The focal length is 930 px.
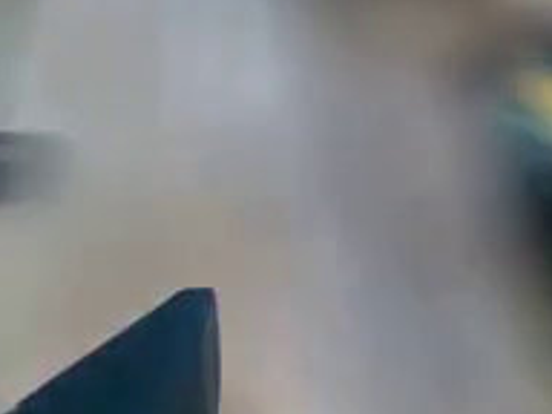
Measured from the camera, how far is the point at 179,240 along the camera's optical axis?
0.332 metres

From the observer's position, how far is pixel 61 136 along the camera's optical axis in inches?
14.27

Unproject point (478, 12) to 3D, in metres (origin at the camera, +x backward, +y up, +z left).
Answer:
(-0.378, 0.080, -0.084)

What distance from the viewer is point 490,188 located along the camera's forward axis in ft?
1.083

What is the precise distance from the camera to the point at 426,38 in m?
0.373

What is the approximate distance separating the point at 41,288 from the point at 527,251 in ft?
0.546

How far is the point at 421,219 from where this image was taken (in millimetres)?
327

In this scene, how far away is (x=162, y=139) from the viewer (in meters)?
0.358

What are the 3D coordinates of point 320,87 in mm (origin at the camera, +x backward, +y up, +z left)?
(-364, 47, -18)

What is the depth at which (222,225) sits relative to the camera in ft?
1.096

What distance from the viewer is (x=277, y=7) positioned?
389 millimetres

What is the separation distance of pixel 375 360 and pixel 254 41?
14.7cm

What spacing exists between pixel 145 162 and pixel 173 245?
3.9 cm

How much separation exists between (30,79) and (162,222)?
9.3cm

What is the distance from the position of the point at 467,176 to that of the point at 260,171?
75mm

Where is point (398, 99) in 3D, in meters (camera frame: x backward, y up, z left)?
(-0.358, 0.042, -0.048)

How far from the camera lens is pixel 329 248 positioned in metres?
0.325
